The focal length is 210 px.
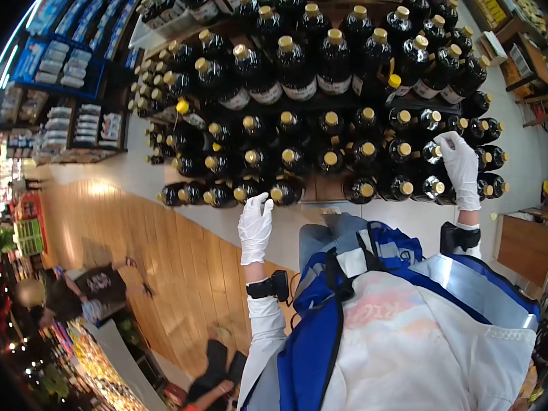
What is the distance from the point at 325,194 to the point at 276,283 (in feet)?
1.70

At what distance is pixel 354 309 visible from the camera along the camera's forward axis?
0.798ft

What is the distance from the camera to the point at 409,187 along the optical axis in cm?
49.3

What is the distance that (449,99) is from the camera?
1.544ft

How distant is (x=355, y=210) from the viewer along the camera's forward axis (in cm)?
140.9

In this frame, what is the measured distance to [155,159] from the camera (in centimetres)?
81.3

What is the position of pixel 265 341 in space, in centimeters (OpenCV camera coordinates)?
(-2.1, 27.4, 36.0)

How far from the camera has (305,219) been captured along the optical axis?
1.46m

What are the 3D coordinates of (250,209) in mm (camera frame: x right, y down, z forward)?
(-53, 9, 481)

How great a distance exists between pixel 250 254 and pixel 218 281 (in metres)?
1.51

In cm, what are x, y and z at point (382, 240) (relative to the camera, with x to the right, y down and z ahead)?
(26.1, 8.6, 45.6)

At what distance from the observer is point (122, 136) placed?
1845mm

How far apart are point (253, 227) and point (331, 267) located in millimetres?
205

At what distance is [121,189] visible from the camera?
197.1 centimetres

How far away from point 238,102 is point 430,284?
26.82 inches

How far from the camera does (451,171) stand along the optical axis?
0.28m
